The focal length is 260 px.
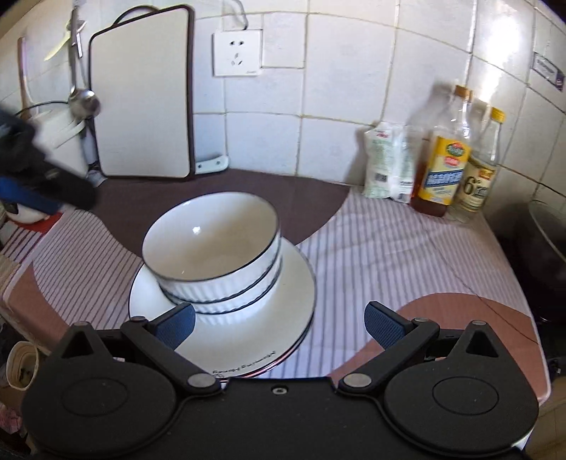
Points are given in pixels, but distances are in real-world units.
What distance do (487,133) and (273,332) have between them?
1.648ft

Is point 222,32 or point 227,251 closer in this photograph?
point 227,251

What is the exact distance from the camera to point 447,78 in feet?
1.09

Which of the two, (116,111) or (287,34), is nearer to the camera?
(287,34)

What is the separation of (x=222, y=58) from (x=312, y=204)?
1.056 ft

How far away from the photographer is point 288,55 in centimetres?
37.4

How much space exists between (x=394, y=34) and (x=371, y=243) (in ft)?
1.21

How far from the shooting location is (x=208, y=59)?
39.2cm

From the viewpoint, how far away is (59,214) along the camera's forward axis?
42.6 cm

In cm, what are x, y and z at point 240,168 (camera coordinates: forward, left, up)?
(54.9, 8.5, 16.2)

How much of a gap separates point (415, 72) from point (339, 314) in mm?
424

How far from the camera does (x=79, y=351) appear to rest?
0.211 feet

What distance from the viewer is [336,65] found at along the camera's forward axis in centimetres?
37.4

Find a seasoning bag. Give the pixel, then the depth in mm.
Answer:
(387, 166), 438 mm

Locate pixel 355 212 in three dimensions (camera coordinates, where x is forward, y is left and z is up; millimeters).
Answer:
(450, -135, 56)

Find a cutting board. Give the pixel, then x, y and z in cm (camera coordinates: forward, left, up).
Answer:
(142, 96), at (41.3, 27.4, 29.5)

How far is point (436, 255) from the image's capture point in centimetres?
37.8

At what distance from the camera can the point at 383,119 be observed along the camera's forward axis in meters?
0.42

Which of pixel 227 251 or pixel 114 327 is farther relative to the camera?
pixel 114 327
